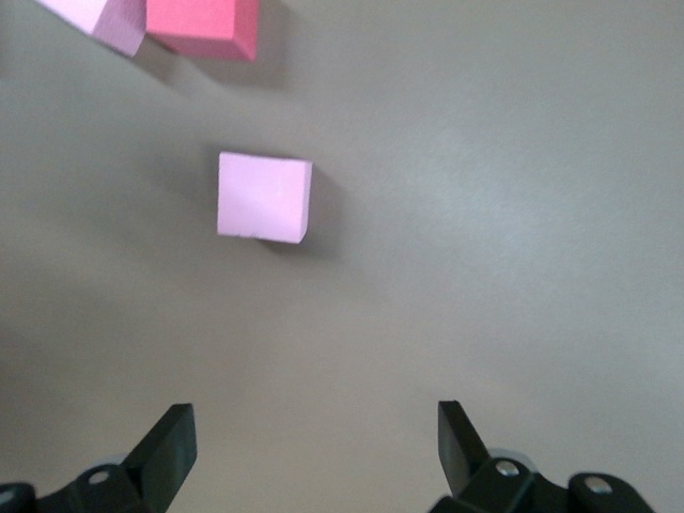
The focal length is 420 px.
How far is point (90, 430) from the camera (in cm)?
40.6
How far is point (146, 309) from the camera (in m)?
0.379
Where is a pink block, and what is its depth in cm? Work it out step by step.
Pixel: (262, 191)
Opposite edges: (258, 237), (266, 158)
Apparent span = √((266 − 258)² + (237 − 158)²) = 79 px
Physical span ≈ 5.7 cm
Depth = focal length × physical span ÷ apparent span = 420 × 5.7 ÷ 79 = 30.3 cm
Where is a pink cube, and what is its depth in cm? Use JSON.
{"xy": [114, 21], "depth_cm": 29.2}
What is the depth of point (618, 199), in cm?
35.3
